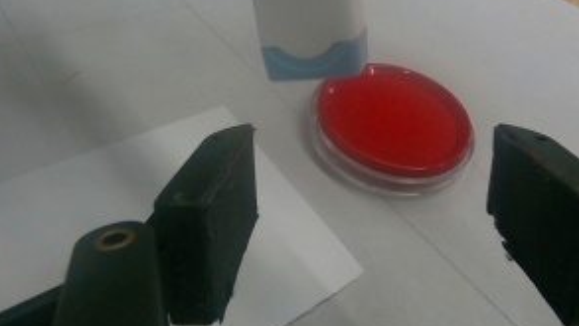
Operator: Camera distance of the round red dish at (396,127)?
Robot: 7.9 in.
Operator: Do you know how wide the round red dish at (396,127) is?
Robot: About 3.0 in, judging by the image.
